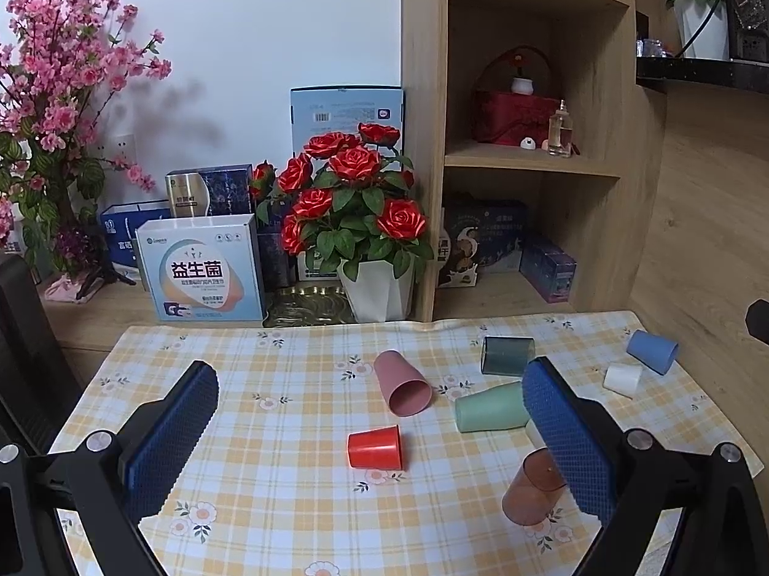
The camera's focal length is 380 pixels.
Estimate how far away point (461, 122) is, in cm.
94.5
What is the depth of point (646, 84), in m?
0.59
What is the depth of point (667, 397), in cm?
51.7
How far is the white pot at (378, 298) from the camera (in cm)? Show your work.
Actual span ~ 13.2 cm
Opposite edges: (346, 292), (410, 289)
Span in pixels = sqrt((410 - 346)**2 + (292 - 289)**2) = 64 px
Depth = focal length * actual span / span in pixels = 380 * 13.2 / 64 = 78.4 cm
